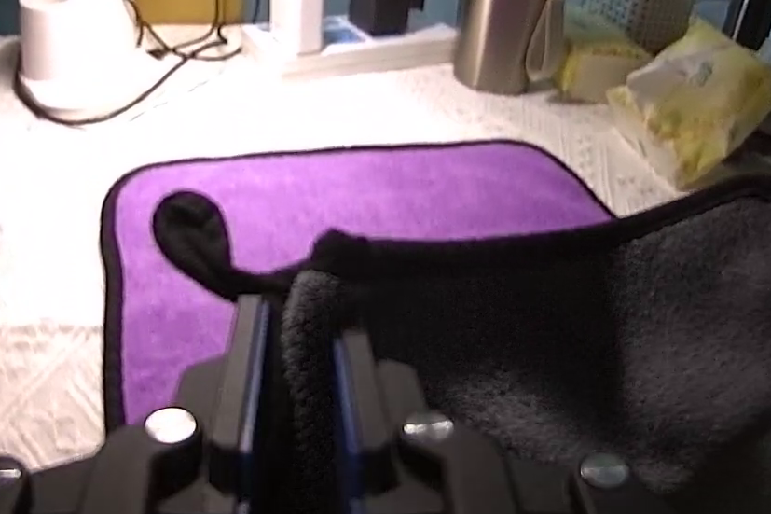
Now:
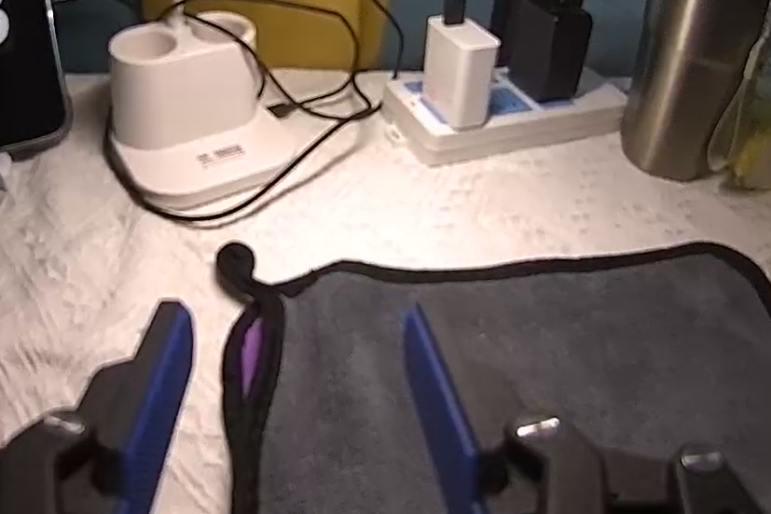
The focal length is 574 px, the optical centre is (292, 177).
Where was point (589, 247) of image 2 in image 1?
[407, 138]
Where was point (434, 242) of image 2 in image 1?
[273, 132]
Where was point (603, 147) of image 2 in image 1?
[435, 73]
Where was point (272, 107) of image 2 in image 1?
[150, 51]
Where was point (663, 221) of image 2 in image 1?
[483, 121]
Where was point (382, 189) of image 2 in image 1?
[234, 101]
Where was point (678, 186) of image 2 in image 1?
[503, 98]
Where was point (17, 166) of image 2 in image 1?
out of view
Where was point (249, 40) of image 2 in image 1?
out of view
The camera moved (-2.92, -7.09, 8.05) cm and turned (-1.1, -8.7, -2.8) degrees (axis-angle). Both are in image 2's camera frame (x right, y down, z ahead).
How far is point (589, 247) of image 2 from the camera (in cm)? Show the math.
Match in image 1: (407, 138)
Lens distortion: too large to triangulate
Depth by eye ≈ 29.7 cm
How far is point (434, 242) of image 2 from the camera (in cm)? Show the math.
Match in image 1: (273, 132)
Lens distortion: small
With the camera's turn undone = (273, 132) rotated by (1.1, 8.7, 2.8) degrees = (363, 122)
Shift in y = 122 − 242 = -120 px
Pixels from centre = 122 − 177 = -55 px
Depth = (focal length × move down − pixels from centre × move ahead) ÷ shift = (574 × (-7.09) − (-55) × 8.05) ÷ (-120) = (-4069.66 − (-442.75)) ÷ (-120) = -3626.91 ÷ (-120) = 30.2 cm
